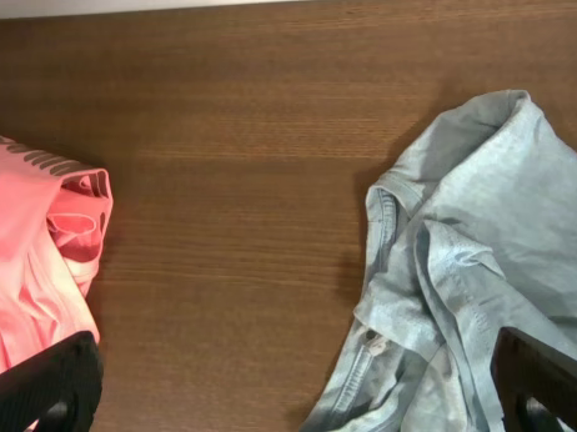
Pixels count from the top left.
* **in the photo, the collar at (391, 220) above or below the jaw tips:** above
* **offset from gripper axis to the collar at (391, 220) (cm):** 6.8 right; 6.7 down
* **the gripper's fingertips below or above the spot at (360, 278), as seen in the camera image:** below
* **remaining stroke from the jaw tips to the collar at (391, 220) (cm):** 19.3
